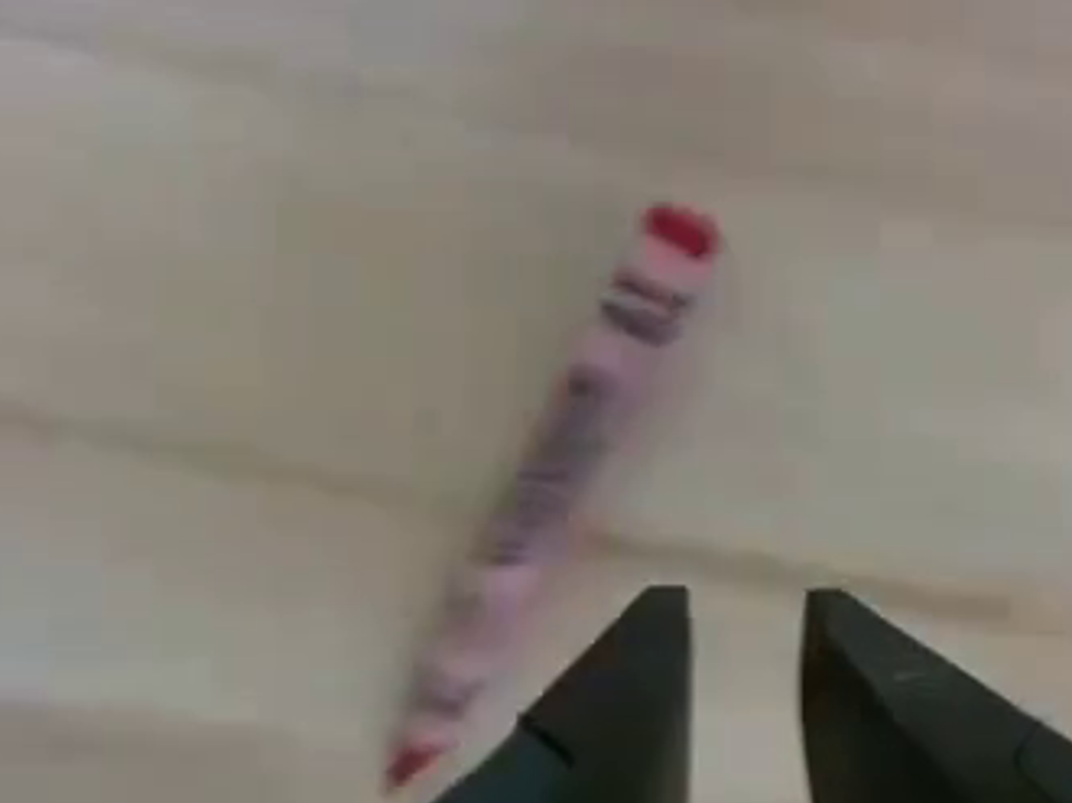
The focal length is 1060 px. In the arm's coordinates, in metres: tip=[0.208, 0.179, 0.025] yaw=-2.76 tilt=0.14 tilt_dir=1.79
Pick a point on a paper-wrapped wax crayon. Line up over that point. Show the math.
Paper-wrapped wax crayon: at (550, 492)
Going straight down, the gripper lands at: (754, 493)
Offset right in the image ≈ -0.026 m
Offset up in the image ≈ 0.000 m
Image right, in the arm's axes = (cos(yaw), sin(yaw)) = (cos(-2.76), sin(-2.76)) = (-0.928, -0.372)
Image up, in the arm's axes = (-sin(yaw), cos(yaw)) = (0.372, -0.928)
Move = offset right × image right + offset up × image up = -0.026 × (-0.928, -0.372) + 0.000 × (0.372, -0.928) = (0.024, 0.010) m
Target = tip + move = (0.208, 0.179) + (0.024, 0.010) = (0.232, 0.189) m
Distance to move = √(0.024² + 0.010²) = 0.026 m
Already lined up (within 0.02 m)? 0.026 ≥ 0.02, so no
